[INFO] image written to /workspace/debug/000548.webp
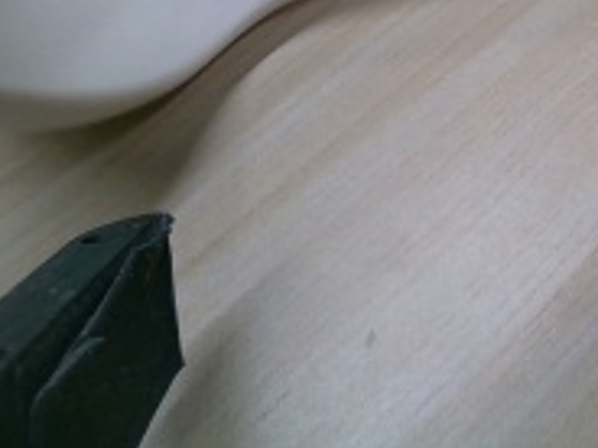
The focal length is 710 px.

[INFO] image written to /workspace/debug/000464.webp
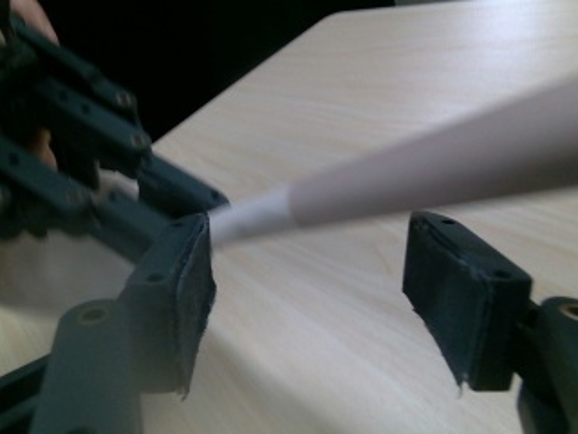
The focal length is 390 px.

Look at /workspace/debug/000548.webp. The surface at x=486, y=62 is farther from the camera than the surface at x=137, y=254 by 52 millimeters.
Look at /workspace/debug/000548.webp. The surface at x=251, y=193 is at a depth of 133 millimeters.
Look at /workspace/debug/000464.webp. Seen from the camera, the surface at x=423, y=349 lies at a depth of 183 millimeters.
